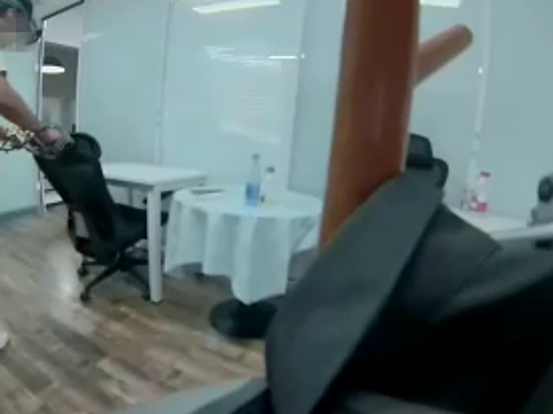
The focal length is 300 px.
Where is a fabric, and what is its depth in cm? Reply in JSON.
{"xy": [218, 234], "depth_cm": 123.1}
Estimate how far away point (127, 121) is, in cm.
240.3
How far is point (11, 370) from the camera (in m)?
1.094
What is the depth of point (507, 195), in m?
1.553
